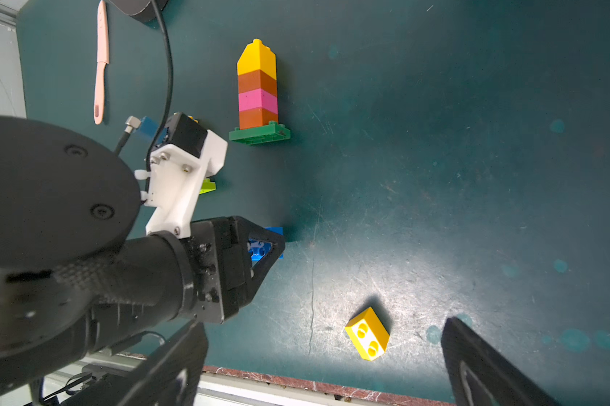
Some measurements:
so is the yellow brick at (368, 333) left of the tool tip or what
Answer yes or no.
No
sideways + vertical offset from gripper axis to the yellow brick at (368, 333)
Right by 1.7 inches, down by 4.6 inches
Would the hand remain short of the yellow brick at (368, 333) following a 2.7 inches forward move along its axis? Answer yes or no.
Yes
